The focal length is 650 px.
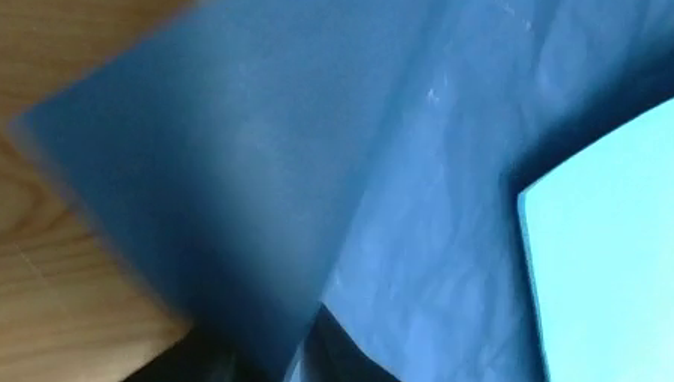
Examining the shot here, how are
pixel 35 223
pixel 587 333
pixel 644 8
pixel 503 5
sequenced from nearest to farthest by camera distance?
pixel 35 223, pixel 503 5, pixel 644 8, pixel 587 333

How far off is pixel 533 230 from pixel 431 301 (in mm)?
34

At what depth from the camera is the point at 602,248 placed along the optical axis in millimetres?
200

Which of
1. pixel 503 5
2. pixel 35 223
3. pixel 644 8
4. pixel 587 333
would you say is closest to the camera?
pixel 35 223

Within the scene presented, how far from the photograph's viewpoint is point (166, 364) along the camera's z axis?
9.6 centimetres

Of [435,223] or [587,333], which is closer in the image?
[435,223]

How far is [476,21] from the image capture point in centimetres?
15.7

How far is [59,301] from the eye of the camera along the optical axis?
12.6 centimetres

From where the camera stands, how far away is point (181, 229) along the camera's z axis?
13.2cm

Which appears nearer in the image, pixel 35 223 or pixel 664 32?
pixel 35 223

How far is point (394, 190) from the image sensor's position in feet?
0.525

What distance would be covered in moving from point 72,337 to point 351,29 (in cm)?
8.7

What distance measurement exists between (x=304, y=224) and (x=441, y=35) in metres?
0.053

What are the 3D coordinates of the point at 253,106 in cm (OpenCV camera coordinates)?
(-1.7, -1.7, 13.4)

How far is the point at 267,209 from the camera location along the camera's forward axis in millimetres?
142

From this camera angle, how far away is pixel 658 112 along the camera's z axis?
190 millimetres

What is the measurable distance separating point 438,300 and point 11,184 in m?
0.113

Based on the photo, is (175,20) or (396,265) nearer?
(175,20)

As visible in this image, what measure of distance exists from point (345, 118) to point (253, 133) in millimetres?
22

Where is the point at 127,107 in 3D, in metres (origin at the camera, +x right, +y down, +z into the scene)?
(-0.040, -0.016, 0.121)

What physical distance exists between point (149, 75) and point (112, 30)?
0.010 m

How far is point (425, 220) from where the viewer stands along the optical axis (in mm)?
167

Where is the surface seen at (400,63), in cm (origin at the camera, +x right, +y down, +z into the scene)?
(1.4, -2.8, 14.9)
